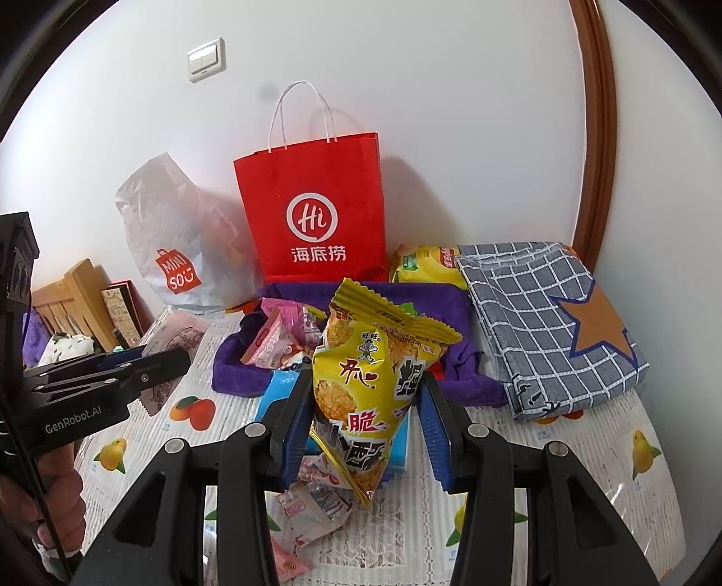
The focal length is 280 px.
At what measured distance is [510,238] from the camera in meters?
0.54

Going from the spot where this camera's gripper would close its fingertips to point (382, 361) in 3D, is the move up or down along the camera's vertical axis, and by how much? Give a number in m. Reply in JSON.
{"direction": "up", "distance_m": 0.018}

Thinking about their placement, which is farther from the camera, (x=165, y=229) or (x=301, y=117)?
(x=301, y=117)

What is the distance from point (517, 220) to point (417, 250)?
0.24m

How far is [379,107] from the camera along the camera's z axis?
0.40 m

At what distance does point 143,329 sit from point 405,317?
99.3cm

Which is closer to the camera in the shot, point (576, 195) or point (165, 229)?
point (165, 229)

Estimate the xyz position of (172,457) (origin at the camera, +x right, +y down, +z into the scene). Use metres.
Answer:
(-0.055, 0.042, 0.055)

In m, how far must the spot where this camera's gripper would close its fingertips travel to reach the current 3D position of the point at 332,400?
0.04

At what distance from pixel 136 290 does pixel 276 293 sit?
2.008 feet

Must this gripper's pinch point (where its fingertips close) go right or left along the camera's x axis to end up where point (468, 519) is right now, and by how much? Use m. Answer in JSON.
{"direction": "right", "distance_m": 0.022}

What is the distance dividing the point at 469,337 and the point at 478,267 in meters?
0.15

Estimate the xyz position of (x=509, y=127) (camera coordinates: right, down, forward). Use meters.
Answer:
(0.275, -0.345, 0.400)

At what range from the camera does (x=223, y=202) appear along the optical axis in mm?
513

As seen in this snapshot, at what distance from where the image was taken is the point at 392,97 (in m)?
0.39

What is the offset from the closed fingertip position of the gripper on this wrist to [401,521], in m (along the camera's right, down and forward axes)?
(0.032, 0.168, 0.076)

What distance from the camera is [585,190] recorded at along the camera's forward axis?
17.02 inches

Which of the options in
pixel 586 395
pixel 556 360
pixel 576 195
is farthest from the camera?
pixel 576 195

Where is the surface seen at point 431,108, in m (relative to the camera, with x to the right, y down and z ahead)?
(0.116, -0.359, 0.398)

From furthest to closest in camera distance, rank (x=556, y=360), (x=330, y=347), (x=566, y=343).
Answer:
(x=566, y=343) → (x=556, y=360) → (x=330, y=347)

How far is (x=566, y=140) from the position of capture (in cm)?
38.9

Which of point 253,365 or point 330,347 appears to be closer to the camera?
point 330,347

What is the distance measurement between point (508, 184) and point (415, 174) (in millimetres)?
194

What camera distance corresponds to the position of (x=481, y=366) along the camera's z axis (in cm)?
35.4

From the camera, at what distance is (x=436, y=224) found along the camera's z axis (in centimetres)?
53.5

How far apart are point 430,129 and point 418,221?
18.9cm

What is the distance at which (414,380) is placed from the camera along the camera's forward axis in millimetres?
101
